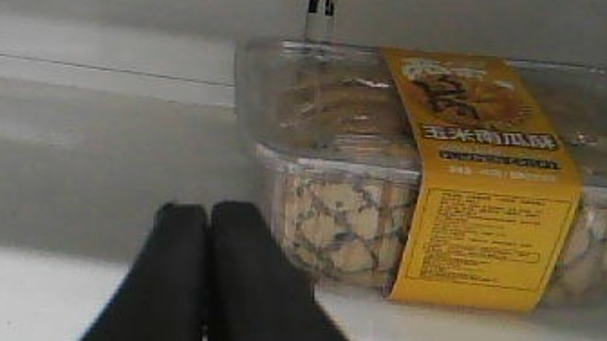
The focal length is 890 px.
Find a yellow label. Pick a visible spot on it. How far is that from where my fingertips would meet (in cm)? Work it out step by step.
Where the fingertips would meet: pixel (209, 266), depth ≈ 12.0 cm
Yellow label: pixel (472, 174), depth ≈ 40.9 cm
Ahead = object depth − fingertip depth = 40.9 − 12.0 = 28.9 cm
Right of the fingertips ≈ 12.1 cm
Down from the fingertips ≈ 2.9 cm
Distance = √(ahead² + right² + down²) = √(28.9² + 12.1² + 2.9²) = 31.5 cm
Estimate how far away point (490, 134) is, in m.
0.438
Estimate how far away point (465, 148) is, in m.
0.422
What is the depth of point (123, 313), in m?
0.087
